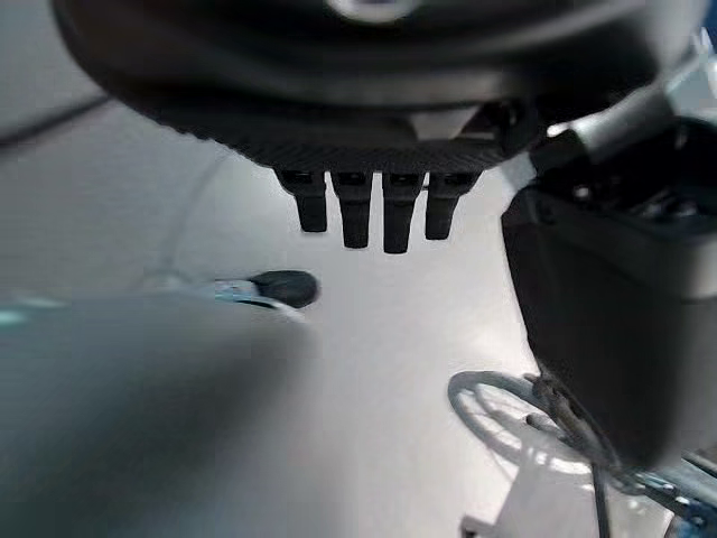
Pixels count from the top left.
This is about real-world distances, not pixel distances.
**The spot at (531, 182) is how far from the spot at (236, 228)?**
54 centimetres

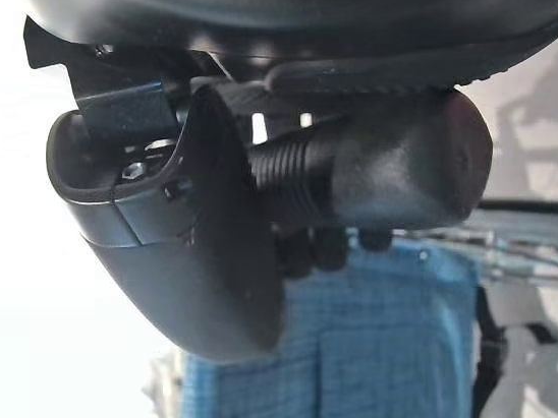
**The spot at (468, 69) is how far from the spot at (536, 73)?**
76 centimetres

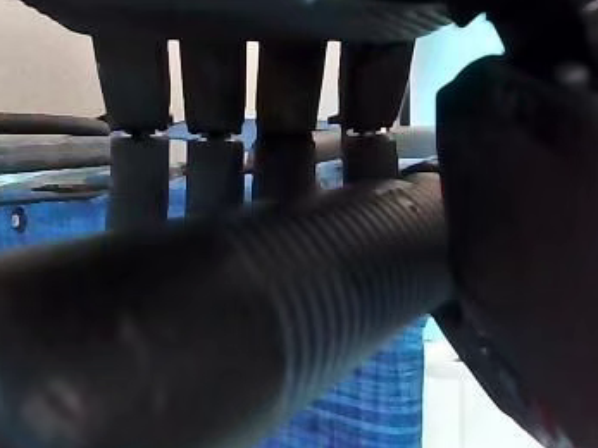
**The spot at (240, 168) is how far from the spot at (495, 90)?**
7 centimetres

